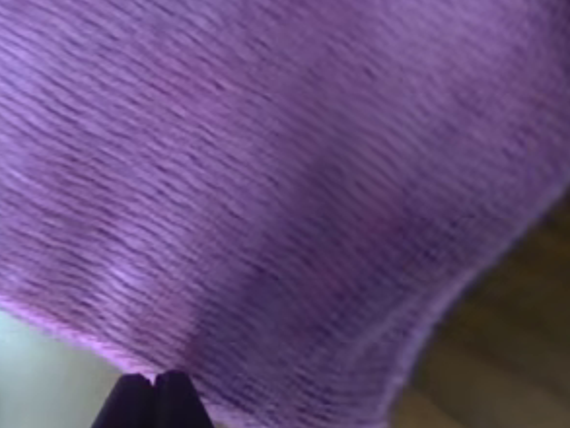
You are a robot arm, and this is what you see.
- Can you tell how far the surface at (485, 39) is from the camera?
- about 0.102 m
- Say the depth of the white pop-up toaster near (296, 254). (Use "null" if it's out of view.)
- null
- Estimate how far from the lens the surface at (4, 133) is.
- about 0.098 m
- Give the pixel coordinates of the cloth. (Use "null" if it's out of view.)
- (113, 98)
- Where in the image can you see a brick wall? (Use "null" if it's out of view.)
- null
